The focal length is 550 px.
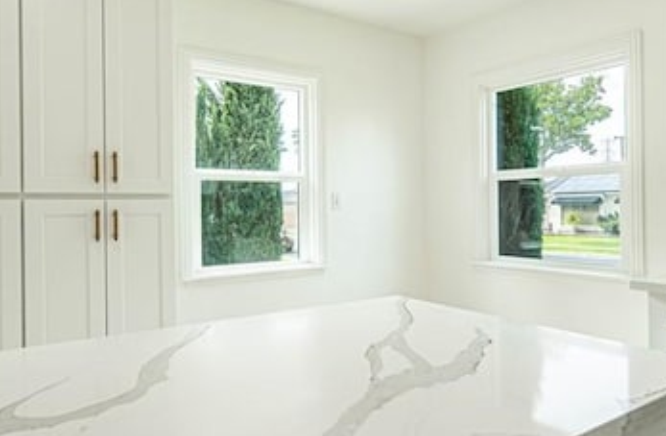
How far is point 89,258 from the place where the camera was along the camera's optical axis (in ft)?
8.08

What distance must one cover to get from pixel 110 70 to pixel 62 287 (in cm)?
100

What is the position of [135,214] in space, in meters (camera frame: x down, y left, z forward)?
(-0.02, 0.94, 2.59)

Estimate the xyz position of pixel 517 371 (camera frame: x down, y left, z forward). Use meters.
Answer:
(0.30, -0.36, 1.10)

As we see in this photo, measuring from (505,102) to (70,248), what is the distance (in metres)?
2.82

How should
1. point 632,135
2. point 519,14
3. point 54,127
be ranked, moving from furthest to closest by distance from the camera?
point 519,14
point 632,135
point 54,127

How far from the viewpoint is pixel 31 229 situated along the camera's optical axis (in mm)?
2311

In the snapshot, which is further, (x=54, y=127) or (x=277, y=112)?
(x=277, y=112)

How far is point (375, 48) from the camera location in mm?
3906

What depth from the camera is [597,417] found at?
0.87m

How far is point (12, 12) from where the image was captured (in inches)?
88.5

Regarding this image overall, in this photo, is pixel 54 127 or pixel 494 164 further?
pixel 494 164

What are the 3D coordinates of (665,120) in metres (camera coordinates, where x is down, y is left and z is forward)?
(-0.50, -1.69, 2.83)

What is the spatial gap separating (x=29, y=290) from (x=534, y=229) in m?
2.87

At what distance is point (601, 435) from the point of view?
2.72 feet

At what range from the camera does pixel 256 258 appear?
3468 mm

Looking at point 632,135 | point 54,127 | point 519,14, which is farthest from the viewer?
point 519,14

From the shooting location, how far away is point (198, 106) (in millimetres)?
3199

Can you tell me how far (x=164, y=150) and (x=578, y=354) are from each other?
2094mm

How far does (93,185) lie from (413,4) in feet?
7.30

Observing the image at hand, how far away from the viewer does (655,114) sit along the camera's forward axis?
2.86 metres

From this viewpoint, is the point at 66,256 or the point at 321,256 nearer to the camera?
the point at 66,256

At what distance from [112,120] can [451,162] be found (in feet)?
7.83
